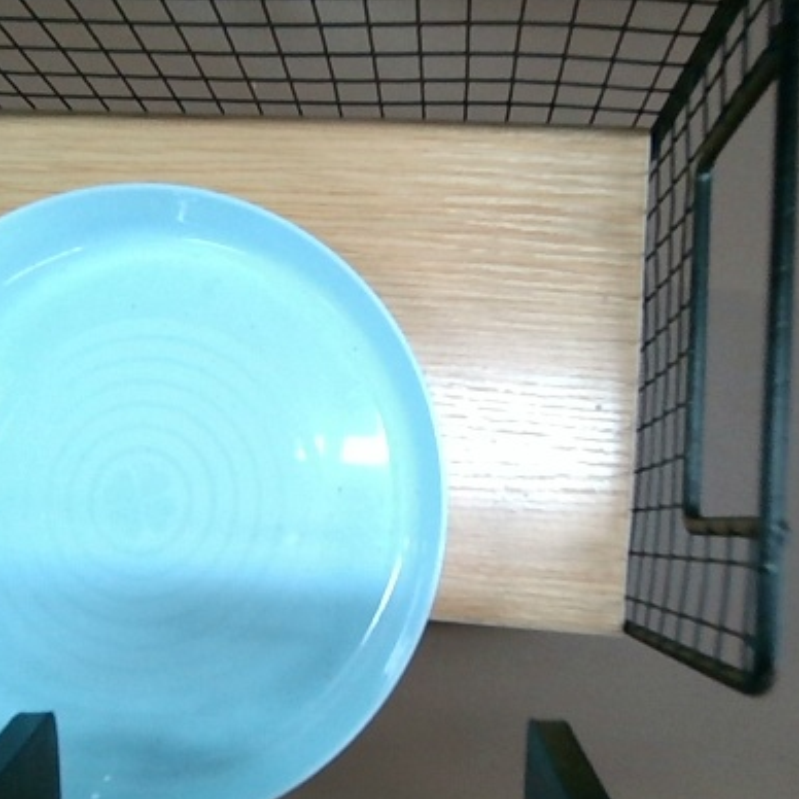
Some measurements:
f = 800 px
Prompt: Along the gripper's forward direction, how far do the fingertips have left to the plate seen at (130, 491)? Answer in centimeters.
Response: I'd say 8.4 cm.

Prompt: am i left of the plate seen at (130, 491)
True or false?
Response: False.

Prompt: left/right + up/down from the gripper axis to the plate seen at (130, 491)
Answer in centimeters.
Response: It's 5.6 cm left and 3.7 cm up.

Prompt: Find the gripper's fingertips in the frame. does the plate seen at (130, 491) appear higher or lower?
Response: The plate seen at (130, 491) is higher in the frame.

